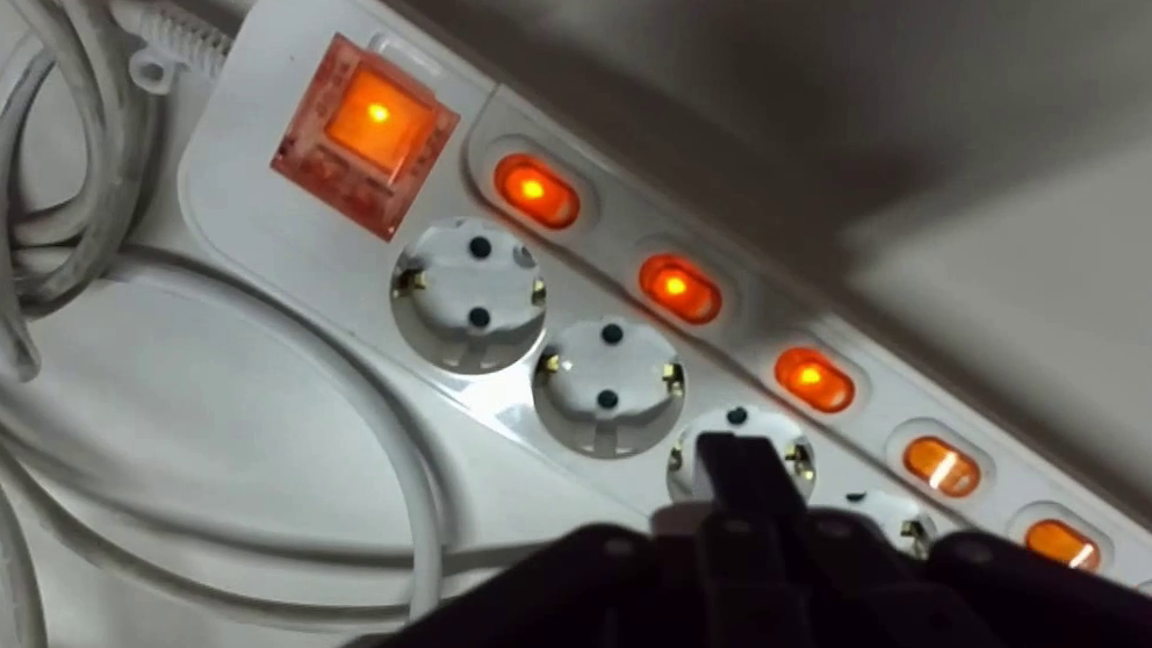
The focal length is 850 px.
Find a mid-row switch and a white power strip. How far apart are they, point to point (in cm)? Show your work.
Mid-row switch: pixel (815, 380), depth ~ 21.7 cm
White power strip: pixel (243, 148), depth ~ 19.9 cm
Difference in the image plane ~ 14.9 cm
Depth difference = 21.7 - 19.9 = 1.8 cm
Straight-line distance = sqrt(difference in the image plane**2 + depth difference**2) = sqrt(14.9**2 + 1.8**2) = 15.0 cm
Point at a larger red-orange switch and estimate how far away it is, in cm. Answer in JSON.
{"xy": [376, 123], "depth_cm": 19.7}
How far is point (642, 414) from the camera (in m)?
0.24
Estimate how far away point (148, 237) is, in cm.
24.7
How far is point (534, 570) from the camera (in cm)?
11.4
